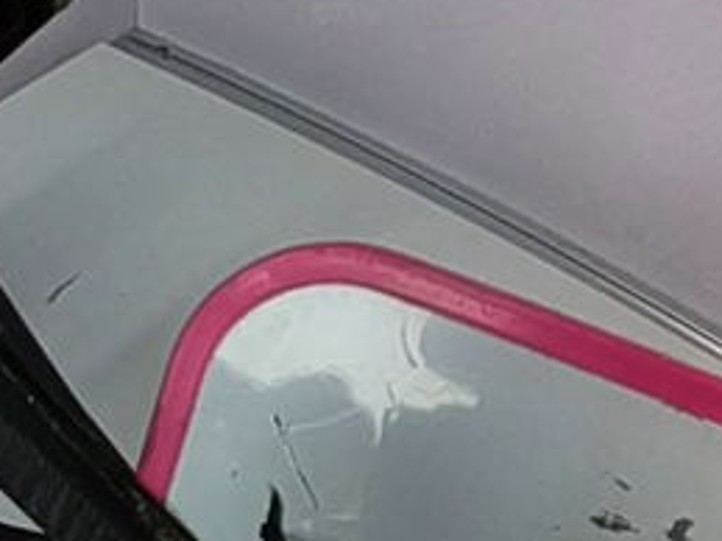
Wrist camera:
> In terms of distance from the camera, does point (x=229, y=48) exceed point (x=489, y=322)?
yes
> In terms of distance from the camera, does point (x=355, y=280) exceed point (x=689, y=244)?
no
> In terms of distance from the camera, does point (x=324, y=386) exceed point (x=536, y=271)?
no
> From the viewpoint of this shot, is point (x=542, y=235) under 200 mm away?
no
